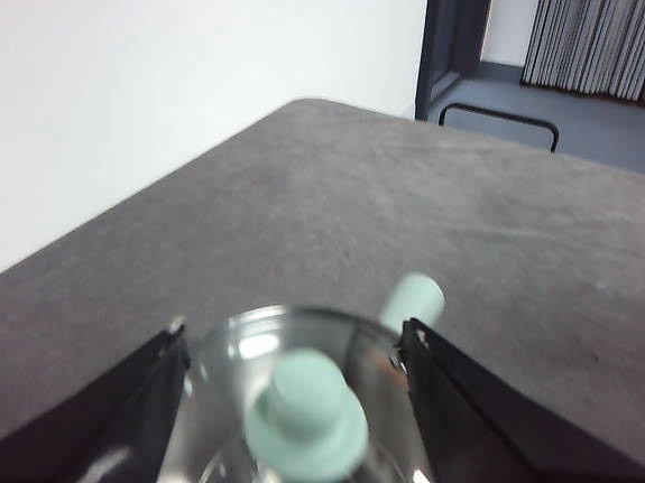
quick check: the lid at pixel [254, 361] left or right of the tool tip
left
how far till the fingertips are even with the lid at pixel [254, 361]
about 12.5 cm
